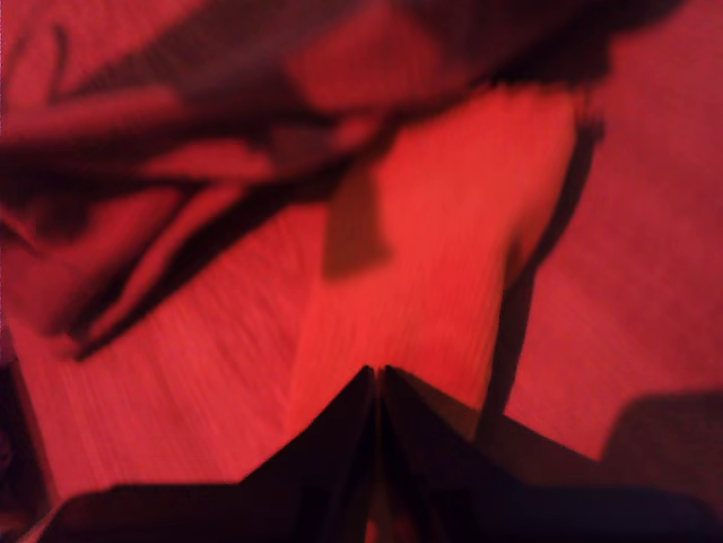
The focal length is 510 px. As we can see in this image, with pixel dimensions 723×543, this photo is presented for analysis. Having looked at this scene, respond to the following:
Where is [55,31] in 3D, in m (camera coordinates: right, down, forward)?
(-0.166, -0.129, 0.271)

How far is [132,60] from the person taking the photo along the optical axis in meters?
0.236

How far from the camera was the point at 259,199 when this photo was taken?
7.28 inches

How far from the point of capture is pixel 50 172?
0.174 metres

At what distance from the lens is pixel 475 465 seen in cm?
8.3

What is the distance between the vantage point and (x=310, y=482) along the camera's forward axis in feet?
0.256

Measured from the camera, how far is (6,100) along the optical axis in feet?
0.882

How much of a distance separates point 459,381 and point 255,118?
0.097 metres

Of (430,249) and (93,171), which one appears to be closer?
(430,249)

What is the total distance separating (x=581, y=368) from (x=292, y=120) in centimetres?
10.8

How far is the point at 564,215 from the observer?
142 millimetres

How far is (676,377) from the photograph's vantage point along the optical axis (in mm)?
121

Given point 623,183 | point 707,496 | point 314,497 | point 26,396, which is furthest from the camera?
point 26,396

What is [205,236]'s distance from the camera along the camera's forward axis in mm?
189

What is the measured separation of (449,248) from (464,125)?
0.038 m

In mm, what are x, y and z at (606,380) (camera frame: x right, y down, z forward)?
(58, 26, 126)

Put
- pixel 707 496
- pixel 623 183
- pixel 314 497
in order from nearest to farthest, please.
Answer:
pixel 314 497 → pixel 707 496 → pixel 623 183

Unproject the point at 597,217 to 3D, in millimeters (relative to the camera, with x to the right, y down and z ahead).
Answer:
(62, -15, 139)

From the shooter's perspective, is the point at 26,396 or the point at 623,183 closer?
the point at 623,183

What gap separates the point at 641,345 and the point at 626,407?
16 mm

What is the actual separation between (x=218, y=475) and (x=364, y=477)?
71 mm

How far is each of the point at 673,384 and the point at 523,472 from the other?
4.1 cm

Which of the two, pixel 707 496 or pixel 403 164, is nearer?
pixel 707 496
